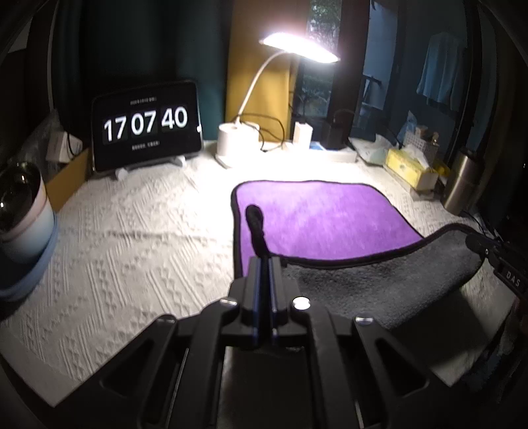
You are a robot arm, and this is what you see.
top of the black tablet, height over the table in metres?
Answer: 0.154
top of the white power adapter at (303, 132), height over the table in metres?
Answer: 0.075
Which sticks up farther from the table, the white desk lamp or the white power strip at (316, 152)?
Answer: white desk lamp
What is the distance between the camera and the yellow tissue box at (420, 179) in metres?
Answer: 0.347
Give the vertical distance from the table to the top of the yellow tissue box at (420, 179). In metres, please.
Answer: 0.076
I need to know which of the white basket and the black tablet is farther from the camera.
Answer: white basket
